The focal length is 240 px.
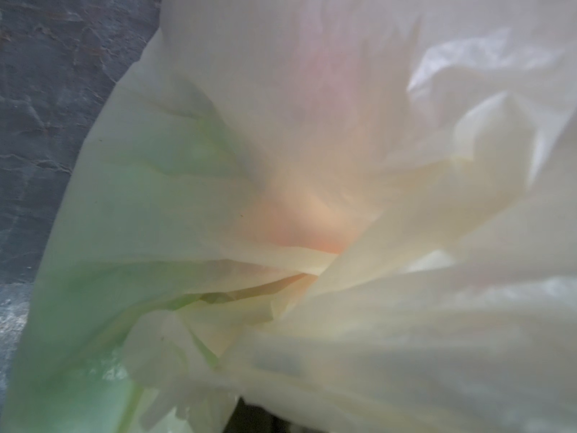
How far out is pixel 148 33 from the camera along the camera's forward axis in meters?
0.145

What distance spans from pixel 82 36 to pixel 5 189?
0.088 meters

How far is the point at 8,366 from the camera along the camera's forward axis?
0.119 metres

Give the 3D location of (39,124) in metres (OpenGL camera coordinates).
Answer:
(-0.133, 0.046, -0.119)

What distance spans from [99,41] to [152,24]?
3.4 cm

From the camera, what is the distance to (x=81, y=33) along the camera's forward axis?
0.127 meters

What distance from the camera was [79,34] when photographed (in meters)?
0.126

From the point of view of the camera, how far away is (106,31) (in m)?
0.133

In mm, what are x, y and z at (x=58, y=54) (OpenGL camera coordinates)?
(-126, 83, -122)

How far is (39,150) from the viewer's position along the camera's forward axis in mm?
120

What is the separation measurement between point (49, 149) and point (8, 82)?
34 millimetres

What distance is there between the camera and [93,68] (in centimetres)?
13.1

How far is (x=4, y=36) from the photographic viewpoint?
4.34 inches

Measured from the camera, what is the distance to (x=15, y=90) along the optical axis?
0.373ft

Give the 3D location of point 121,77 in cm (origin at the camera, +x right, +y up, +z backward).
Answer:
(-10.2, 7.9, -13.9)

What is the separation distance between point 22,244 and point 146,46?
12.7 cm
